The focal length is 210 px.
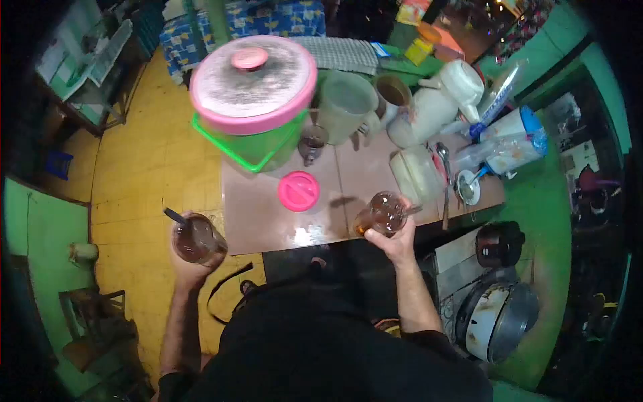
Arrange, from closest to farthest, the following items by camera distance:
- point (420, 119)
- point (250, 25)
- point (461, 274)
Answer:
point (420, 119)
point (461, 274)
point (250, 25)

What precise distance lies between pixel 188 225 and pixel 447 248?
3.761ft

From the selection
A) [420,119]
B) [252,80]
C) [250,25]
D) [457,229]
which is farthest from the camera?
[457,229]

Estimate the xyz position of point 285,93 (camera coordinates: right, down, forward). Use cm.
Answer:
(-6.6, -18.9, 33.2)

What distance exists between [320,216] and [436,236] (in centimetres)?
131.9

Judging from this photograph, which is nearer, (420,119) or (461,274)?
(420,119)

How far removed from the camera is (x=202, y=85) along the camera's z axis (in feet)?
1.005

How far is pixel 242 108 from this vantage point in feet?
1.028

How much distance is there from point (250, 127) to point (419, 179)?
588 mm

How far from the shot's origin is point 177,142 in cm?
139.6

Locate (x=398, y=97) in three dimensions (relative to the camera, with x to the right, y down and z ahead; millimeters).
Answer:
(253, -340, 595)

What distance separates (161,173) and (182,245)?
61.90 inches

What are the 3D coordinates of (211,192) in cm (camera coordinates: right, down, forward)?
(-81.2, -5.5, 136.4)

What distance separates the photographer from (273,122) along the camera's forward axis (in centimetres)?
33.4

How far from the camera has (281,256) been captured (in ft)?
4.244

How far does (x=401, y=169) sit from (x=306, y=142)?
1.107 ft

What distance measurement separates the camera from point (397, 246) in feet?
1.177

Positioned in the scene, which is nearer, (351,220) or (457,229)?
(351,220)

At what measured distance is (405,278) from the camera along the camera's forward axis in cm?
37.3

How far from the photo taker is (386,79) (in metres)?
0.565

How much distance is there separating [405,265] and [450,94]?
0.469 m

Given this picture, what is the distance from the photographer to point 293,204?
626 millimetres
